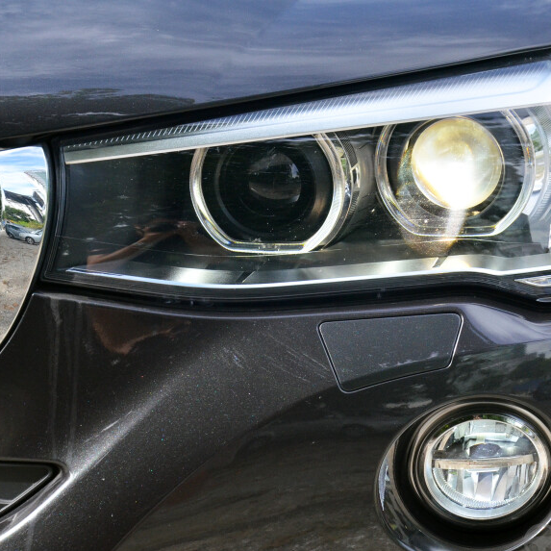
Prompt: Measure the width of the projector lens seen at (457, 162) from the image. (in centimetres) Answer in a sentence.
Response: To fit around the projector lens seen at (457, 162), the fingers should spread 6.5 cm.

Prompt: What depth does the camera see the headlight glass cover at? (in centimetres) Answer in a sentence.
Response: The headlight glass cover lies at roughly 86.2 cm from the camera.

Prompt: The round fog lamp lens seen at (486, 466) — depth? (in centimetres) Answer in a sentence.
Response: Along the camera's viewing axis, the round fog lamp lens seen at (486, 466) is 86.9 cm out.

